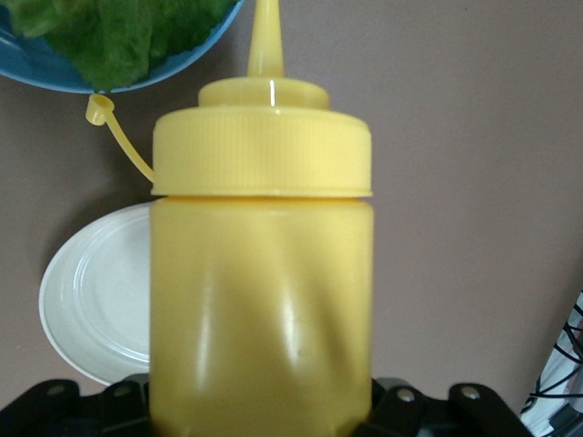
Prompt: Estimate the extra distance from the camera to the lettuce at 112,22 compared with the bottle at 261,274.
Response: 11.7 cm

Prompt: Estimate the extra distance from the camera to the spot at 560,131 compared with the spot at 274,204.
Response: 25.1 cm

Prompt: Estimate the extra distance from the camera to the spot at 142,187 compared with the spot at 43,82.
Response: 6.5 cm

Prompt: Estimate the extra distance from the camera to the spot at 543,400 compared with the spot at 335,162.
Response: 49.0 cm

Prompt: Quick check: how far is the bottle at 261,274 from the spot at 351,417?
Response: 4.7 cm

